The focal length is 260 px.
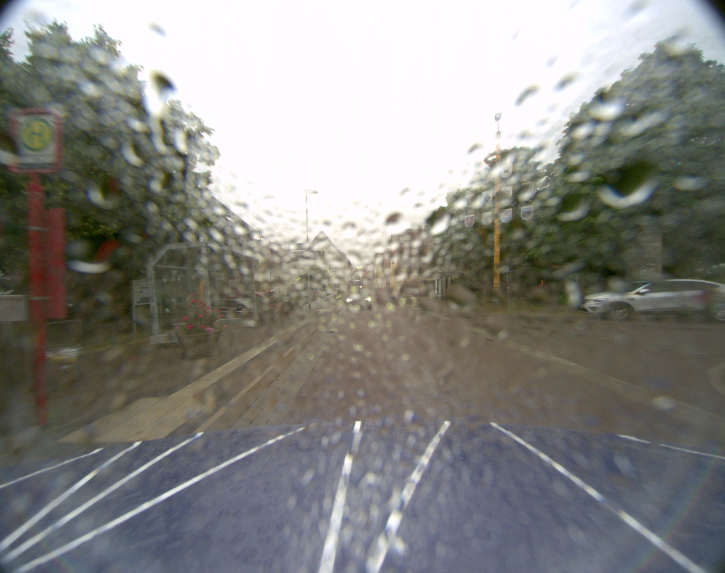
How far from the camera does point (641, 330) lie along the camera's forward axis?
883 cm

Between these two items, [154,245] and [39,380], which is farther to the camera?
[154,245]

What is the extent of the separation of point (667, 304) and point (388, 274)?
4556 centimetres

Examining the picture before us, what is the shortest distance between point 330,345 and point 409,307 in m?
13.0

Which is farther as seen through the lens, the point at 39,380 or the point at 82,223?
the point at 82,223

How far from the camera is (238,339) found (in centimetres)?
765

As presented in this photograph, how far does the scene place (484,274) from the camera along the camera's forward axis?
118 ft

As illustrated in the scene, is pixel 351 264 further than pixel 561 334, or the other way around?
pixel 351 264

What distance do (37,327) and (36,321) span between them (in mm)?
76

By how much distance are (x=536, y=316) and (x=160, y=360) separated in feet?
48.5

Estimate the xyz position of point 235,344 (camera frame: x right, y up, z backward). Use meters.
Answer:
(-3.38, -1.53, -6.92)

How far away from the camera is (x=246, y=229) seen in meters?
27.1

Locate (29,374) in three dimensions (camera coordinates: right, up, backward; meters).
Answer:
(-3.12, -0.83, -2.42)

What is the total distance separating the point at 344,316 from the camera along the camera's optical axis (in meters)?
14.8

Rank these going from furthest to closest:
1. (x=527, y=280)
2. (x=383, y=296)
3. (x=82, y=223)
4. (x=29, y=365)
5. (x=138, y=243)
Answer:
(x=527, y=280) → (x=383, y=296) → (x=138, y=243) → (x=82, y=223) → (x=29, y=365)

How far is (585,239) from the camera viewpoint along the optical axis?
14.2 m

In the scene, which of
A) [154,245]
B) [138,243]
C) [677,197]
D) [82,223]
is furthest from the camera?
[677,197]

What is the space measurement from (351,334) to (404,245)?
31958mm

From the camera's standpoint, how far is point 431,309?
687 inches

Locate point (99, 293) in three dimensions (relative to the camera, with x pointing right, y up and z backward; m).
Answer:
(-10.49, -0.27, -10.38)

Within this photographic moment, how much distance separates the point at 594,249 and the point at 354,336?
46.8 ft

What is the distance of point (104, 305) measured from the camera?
10.9m

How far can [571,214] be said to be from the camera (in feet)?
47.7
